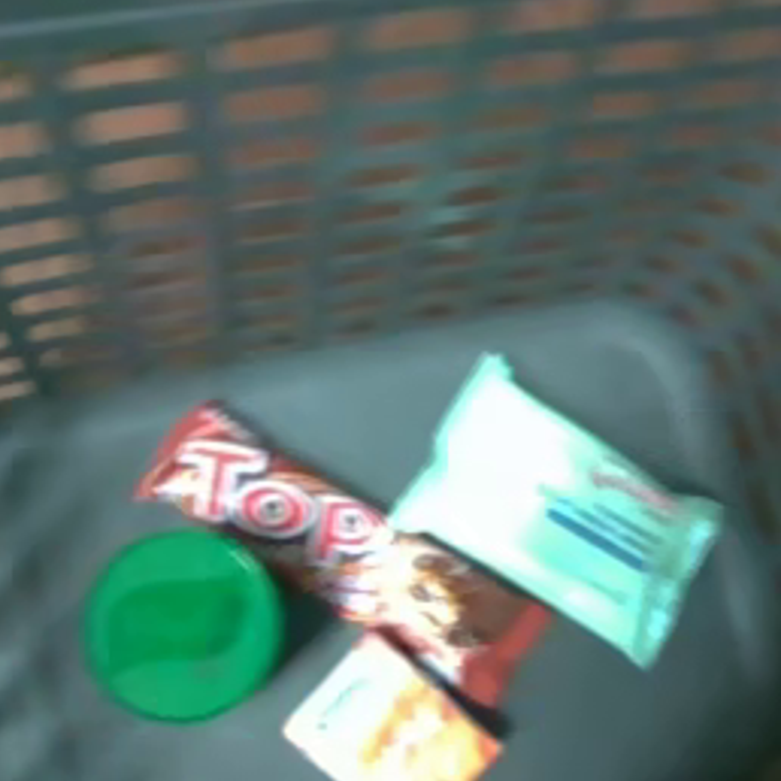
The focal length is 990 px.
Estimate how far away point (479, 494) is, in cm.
42.1
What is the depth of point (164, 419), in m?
0.42
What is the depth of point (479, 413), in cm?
43.6
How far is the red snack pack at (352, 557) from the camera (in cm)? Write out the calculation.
Actual size: about 17.5 cm
Opposite edges: (163, 443), (516, 656)
Size in pixels = sqrt((516 - 163)^2 + (656 - 443)^2) = 412 px
Depth = focal length * actual size / size in pixels = 990 * 17.5 / 412 = 42.1 cm
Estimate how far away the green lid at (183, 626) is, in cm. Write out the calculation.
Actual size: about 6.4 cm
Opposite edges: (86, 626), (280, 626)
Size in pixels = 280 - 86 = 194 px
Depth = focal length * actual size / size in pixels = 990 * 6.4 / 194 = 32.7 cm
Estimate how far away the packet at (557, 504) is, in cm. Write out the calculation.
Actual size: about 12.7 cm
Opposite edges: (437, 435), (689, 580)
Size in pixels = sqrt((689 - 437)^2 + (580 - 435)^2) = 291 px
Depth = focal length * actual size / size in pixels = 990 * 12.7 / 291 = 43.2 cm
